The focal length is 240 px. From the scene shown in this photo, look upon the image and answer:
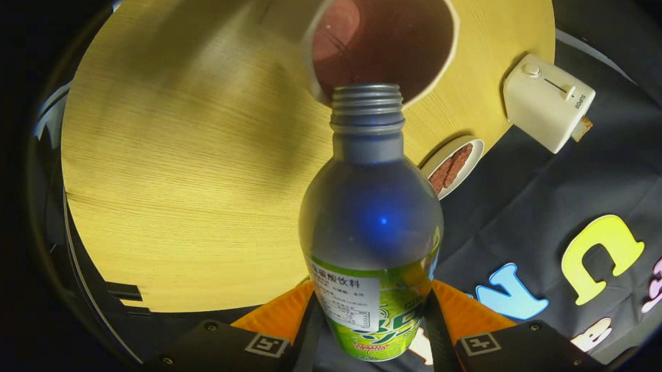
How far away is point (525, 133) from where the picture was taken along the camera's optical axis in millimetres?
528

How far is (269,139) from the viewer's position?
0.266m

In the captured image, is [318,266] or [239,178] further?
[239,178]

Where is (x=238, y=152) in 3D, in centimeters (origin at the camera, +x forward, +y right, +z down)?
(26.1, -11.0, -4.4)

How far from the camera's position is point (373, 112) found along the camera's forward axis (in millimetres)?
76

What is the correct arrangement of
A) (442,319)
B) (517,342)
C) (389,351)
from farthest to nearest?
(389,351)
(442,319)
(517,342)

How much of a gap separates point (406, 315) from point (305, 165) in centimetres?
25.8

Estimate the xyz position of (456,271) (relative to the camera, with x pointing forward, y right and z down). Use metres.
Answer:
(0.646, 0.397, 0.326)

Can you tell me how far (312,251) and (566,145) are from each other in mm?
801

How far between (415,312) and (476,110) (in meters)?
0.458

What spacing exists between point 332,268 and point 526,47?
57.1 cm

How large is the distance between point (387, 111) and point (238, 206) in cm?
29.9

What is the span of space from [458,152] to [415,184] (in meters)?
0.466

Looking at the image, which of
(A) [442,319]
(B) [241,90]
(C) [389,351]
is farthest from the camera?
(B) [241,90]

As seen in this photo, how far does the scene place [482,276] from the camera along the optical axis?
0.584 metres

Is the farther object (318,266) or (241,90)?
(241,90)

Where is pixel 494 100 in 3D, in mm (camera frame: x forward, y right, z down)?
(381, 338, -217)

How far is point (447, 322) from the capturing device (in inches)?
3.23

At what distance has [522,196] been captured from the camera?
1.736 ft

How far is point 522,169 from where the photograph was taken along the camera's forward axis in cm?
53.4

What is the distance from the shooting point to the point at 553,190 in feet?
1.507

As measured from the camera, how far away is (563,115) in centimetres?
24.4

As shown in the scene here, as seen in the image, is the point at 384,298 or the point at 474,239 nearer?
the point at 384,298
